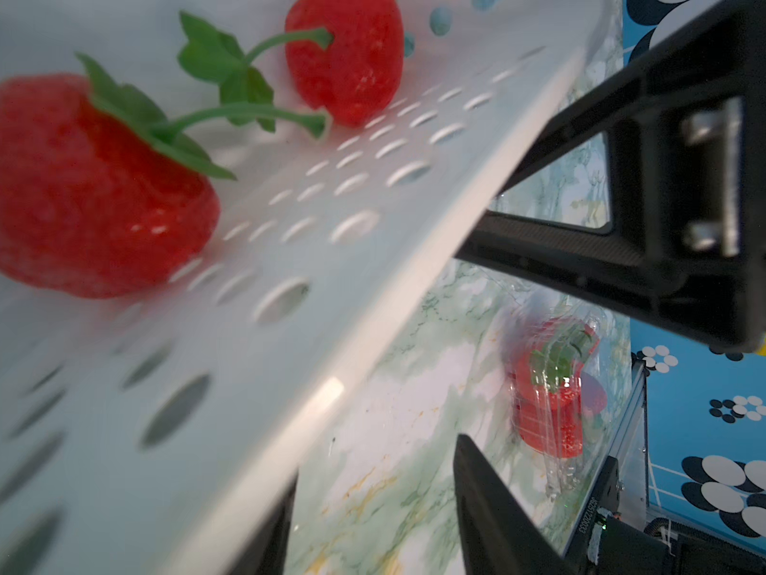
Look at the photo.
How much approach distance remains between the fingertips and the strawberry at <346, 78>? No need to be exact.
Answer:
In the pointing direction, the distance still to close between the jaws and the strawberry at <346, 78> is 0.05 metres.
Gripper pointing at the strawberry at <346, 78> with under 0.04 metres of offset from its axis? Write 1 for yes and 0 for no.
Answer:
0
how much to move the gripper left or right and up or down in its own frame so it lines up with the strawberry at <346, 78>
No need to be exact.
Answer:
To center the strawberry at <346, 78> on the tool axis, the gripper moves 0.01 metres to the left and 0.09 metres up.
